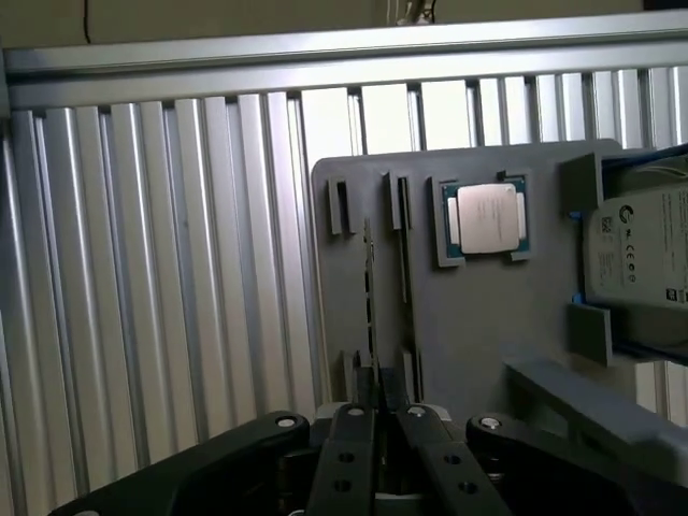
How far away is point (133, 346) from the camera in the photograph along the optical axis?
0.886ft

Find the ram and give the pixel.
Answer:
[369, 302]

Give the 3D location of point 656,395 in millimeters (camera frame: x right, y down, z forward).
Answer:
(221, 93, 295)

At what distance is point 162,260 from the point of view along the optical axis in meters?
0.27

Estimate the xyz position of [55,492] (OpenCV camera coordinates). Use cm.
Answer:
(-18.6, 14.9, 27.0)

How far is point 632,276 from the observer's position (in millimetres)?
230

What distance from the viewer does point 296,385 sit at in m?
0.28

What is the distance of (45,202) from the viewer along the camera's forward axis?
26.5cm

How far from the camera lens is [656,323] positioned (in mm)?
218

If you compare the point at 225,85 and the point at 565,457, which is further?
the point at 225,85

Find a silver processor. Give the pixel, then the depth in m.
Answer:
(486, 218), 0.257 m

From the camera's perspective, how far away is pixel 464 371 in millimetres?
275

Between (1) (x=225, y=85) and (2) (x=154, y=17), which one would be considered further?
(2) (x=154, y=17)

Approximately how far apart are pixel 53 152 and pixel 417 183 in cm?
23.1

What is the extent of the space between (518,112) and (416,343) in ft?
0.55

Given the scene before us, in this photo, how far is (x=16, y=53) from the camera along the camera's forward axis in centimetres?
25.8

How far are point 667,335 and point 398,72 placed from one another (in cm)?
21.5

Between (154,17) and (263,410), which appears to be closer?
(263,410)

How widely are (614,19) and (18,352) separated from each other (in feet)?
1.46

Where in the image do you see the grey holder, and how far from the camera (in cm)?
(484, 323), 27.4 cm
